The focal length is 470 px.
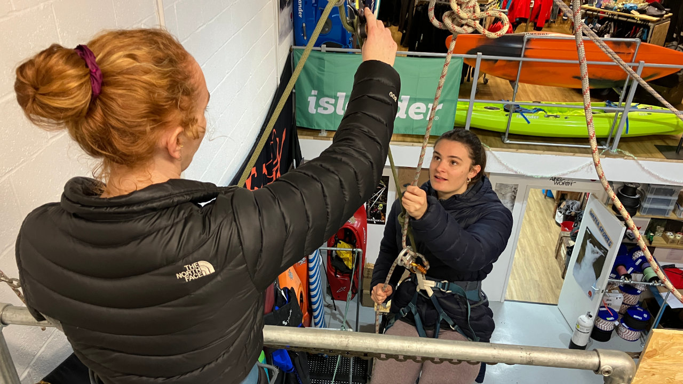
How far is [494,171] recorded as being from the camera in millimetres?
4648

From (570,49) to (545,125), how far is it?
2.65 feet

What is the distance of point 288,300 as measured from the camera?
10.9ft

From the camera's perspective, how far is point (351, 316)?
540cm

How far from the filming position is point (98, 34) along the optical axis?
759 millimetres

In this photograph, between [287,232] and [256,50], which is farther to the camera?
[256,50]

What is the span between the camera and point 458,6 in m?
1.19

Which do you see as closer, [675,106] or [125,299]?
[125,299]

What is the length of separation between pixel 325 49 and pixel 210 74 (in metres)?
2.19

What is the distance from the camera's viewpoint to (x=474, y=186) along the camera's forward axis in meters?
1.91

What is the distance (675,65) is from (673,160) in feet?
2.97

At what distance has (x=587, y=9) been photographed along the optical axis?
22.7ft

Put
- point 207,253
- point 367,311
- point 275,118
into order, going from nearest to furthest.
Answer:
point 207,253, point 275,118, point 367,311

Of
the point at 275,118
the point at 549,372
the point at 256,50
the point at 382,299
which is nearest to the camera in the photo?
the point at 275,118

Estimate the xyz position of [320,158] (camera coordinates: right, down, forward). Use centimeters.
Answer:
(-4, -6, 81)

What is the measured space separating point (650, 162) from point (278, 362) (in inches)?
153

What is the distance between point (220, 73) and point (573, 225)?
6021mm

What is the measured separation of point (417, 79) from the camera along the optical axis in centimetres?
423

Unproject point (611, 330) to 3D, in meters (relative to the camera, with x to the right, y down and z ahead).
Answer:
(2.92, 1.50, 5.05)

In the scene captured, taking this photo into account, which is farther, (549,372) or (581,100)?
(581,100)

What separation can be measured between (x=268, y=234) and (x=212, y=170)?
175 cm

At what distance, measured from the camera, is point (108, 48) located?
0.64 m

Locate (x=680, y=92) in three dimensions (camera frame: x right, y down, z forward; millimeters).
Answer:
(3983, -1177, 5492)
